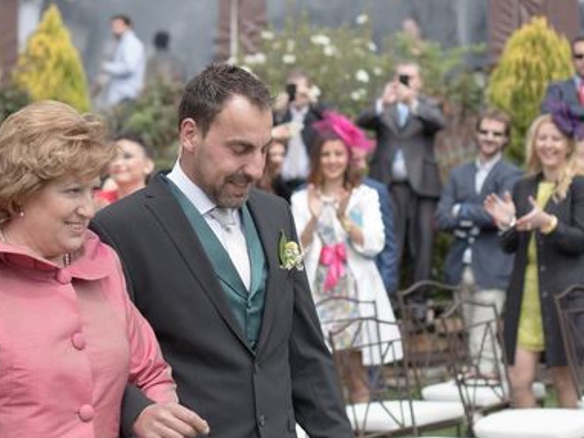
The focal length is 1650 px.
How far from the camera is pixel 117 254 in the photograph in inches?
155

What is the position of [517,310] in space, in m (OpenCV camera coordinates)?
(1.22, 0.49, 8.94)

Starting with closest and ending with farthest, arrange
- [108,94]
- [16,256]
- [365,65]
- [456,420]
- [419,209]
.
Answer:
[16,256]
[456,420]
[419,209]
[365,65]
[108,94]

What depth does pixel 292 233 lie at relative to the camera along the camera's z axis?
429 cm

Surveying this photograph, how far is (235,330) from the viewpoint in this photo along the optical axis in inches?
158

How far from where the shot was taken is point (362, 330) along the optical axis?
9506 millimetres

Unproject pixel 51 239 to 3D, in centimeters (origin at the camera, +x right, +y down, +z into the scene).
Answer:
(-53, 5, 361)

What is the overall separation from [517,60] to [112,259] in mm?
9417

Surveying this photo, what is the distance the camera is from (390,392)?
1155 cm

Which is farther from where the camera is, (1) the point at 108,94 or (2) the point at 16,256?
(1) the point at 108,94

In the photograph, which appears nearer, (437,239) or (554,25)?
(437,239)

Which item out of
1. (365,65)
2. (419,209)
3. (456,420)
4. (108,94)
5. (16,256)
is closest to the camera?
(16,256)

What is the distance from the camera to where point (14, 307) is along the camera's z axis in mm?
3536

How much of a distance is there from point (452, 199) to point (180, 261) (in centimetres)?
735

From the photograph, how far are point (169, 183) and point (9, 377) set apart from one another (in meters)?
0.85

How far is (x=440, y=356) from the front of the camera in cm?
1165

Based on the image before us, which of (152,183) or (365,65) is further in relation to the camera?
(365,65)

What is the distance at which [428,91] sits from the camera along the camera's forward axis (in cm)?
1466

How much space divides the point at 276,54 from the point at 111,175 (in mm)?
6448

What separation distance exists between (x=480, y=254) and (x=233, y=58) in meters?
5.65

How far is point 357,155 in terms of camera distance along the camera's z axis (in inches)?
378

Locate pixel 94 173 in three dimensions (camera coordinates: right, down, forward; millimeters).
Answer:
(-437, -100, 3637)

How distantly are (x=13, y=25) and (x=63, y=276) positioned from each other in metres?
15.8
